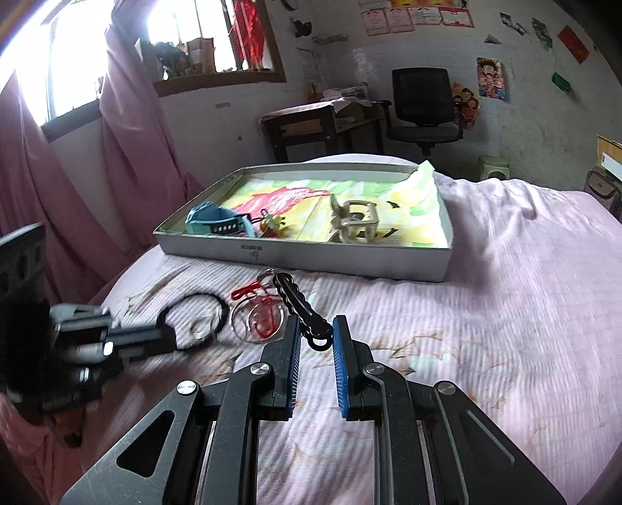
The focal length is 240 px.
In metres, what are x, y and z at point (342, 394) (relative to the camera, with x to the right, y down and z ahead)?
(0.010, 0.045, 0.073)

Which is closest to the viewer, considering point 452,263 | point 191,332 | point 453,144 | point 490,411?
point 490,411

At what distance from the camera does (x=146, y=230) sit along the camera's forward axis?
1.964ft

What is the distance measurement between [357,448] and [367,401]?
5.9cm

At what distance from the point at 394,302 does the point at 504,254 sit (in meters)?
0.174

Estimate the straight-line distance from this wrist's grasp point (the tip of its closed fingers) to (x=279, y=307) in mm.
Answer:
71

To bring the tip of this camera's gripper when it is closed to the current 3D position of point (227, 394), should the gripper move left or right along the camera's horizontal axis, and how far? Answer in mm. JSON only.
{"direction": "left", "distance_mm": 28}

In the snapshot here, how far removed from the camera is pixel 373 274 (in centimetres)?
20.6

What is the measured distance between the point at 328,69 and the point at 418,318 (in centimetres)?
220.8

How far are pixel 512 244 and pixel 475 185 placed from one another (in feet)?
0.914

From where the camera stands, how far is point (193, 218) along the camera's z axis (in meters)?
0.261

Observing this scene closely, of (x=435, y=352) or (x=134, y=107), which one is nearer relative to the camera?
(x=435, y=352)

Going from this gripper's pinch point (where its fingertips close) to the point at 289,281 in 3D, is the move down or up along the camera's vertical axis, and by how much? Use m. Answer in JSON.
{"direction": "up", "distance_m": 0.025}

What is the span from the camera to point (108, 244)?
0.502m

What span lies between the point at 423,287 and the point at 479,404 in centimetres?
10.9

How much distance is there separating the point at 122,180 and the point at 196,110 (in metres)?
0.441

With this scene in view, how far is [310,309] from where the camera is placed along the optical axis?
0.420 feet

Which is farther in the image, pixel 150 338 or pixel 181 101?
pixel 181 101

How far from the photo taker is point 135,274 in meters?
0.269

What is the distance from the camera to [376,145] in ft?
6.080

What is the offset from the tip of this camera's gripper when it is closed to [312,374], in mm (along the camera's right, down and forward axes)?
(-1, 36, 12)

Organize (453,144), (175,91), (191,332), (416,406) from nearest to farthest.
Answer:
(416,406), (191,332), (175,91), (453,144)

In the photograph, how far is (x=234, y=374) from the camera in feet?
0.240

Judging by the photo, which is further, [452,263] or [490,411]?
[452,263]

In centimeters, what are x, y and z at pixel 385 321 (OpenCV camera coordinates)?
(5.4, 4.4, 16.8)

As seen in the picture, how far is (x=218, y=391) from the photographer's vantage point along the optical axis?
0.069m

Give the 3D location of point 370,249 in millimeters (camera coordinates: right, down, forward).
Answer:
(46, -10, 189)
